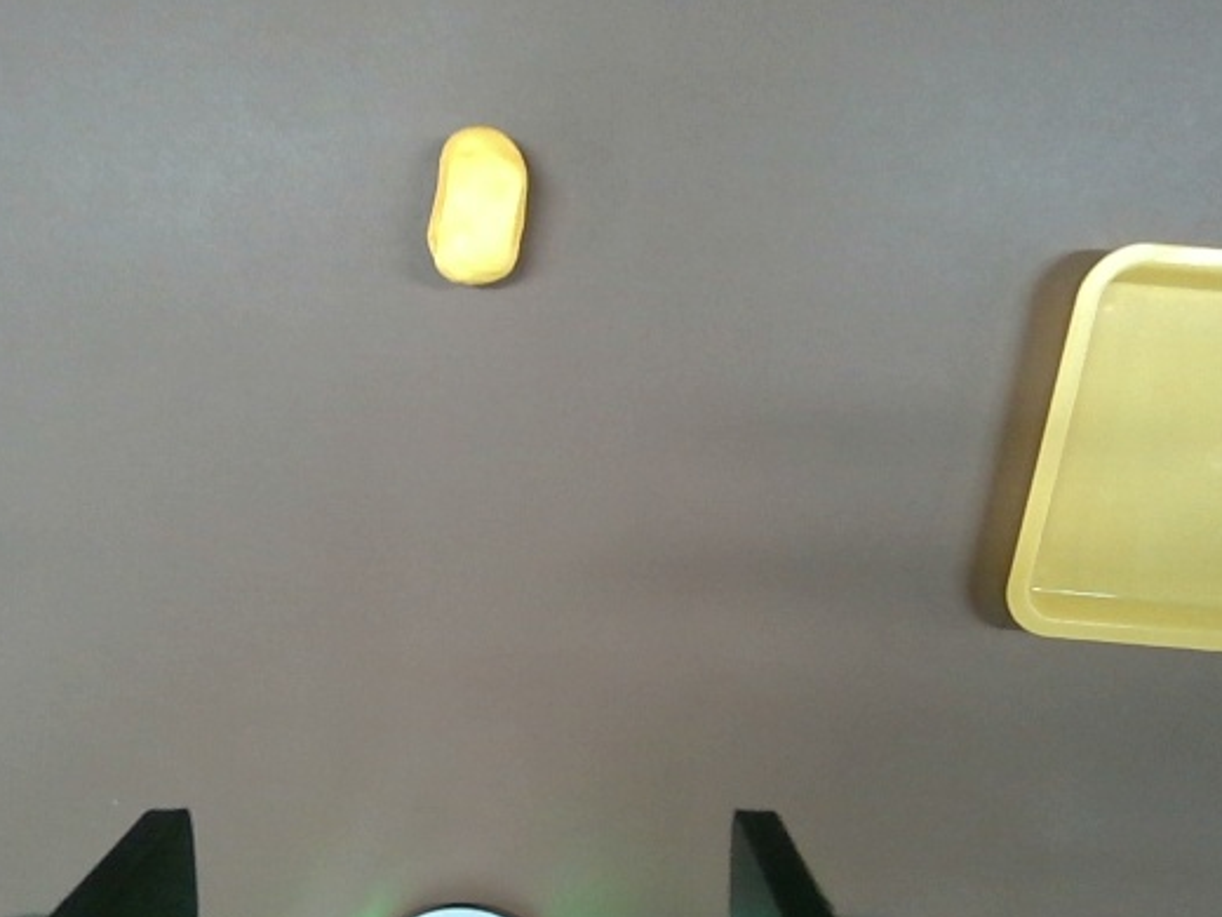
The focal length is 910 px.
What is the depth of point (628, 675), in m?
0.67
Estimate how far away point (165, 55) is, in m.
0.57
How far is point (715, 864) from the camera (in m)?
0.71
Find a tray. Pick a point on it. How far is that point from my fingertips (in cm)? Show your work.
Where the fingertips would meet: pixel (464, 871), depth ≈ 16.4 cm
Tray: pixel (1143, 527), depth ≈ 62.0 cm
Ahead = object depth - fingertip depth = 62.0 - 16.4 = 45.6 cm
Right of the fingertips ≈ 43.7 cm
Down from the fingertips ≈ -6.2 cm
Straight-line distance = √(ahead² + right² + down²) = √(45.6² + 43.7² + (-6.2)²) = 63.5 cm
